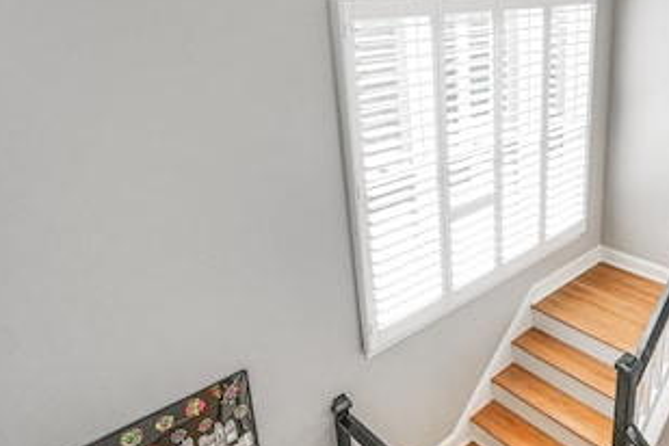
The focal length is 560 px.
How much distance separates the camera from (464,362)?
10.6 ft

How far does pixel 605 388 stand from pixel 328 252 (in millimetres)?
1798

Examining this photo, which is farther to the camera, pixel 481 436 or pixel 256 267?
pixel 481 436

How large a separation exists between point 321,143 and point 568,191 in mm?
1869

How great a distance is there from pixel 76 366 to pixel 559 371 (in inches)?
94.0

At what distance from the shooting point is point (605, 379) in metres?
3.07

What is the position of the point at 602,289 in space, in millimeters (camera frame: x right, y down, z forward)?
(1837, 467, 3621)

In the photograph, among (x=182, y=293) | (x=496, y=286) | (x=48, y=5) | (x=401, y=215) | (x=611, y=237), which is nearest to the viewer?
(x=48, y=5)

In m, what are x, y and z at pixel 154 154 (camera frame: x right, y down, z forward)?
(-0.54, -0.23, 2.01)

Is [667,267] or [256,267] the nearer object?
[256,267]

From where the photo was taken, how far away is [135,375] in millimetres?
2189

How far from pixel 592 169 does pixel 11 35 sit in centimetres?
317

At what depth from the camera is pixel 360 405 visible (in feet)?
9.29

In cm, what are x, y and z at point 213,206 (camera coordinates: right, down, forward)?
(-39, -7, 217)

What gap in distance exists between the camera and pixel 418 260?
274 cm

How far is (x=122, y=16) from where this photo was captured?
1.84m

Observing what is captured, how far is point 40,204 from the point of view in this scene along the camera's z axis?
1.89 meters

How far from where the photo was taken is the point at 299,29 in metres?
2.14

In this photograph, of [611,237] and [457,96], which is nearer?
[457,96]

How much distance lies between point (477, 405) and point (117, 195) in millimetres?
2373

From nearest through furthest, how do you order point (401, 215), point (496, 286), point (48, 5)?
1. point (48, 5)
2. point (401, 215)
3. point (496, 286)

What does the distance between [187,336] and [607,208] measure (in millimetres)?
2947

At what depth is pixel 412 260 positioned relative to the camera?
107 inches
